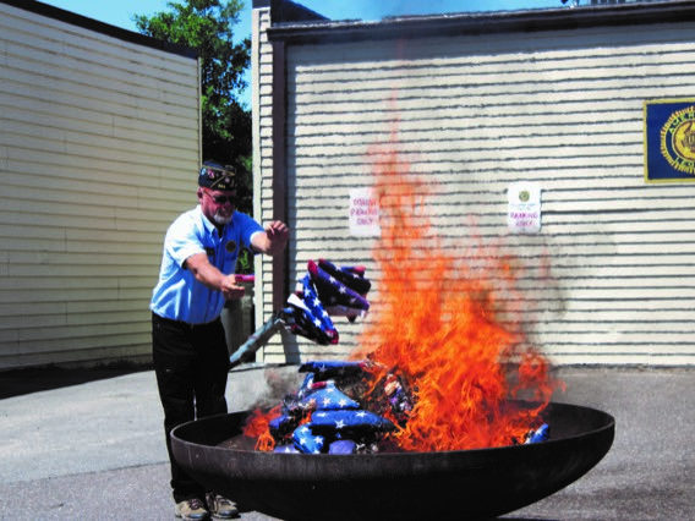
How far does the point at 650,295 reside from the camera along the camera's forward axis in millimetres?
12358

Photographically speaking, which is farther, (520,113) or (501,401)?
(520,113)

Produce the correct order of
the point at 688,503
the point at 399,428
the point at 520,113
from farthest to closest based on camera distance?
the point at 520,113 → the point at 688,503 → the point at 399,428

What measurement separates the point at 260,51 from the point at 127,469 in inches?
301

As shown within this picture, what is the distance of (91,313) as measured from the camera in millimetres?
15131

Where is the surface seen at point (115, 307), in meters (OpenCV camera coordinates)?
(-3.68, 0.75, 15.67)

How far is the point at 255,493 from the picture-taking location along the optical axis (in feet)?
11.4

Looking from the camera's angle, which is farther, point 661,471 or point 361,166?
point 361,166

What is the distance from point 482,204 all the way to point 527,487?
959cm

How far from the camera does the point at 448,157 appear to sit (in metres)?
12.9

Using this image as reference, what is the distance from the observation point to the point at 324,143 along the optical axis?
13194mm

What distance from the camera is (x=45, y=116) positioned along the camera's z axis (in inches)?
565

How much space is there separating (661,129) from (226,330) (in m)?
6.48

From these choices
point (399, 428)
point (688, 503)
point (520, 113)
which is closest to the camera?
point (399, 428)

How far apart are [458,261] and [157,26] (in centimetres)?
2854

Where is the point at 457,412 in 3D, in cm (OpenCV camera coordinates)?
(44, 62, 397)

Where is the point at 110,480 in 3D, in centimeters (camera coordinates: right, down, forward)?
(-164, 152, 683)

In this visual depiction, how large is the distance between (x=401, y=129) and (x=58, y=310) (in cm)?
572

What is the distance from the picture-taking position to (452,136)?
12.8 meters

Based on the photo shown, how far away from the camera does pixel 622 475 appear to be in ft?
21.4

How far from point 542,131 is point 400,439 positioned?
9.31m

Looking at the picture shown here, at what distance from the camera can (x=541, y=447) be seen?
3371 mm

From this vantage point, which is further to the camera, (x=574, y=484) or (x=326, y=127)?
(x=326, y=127)
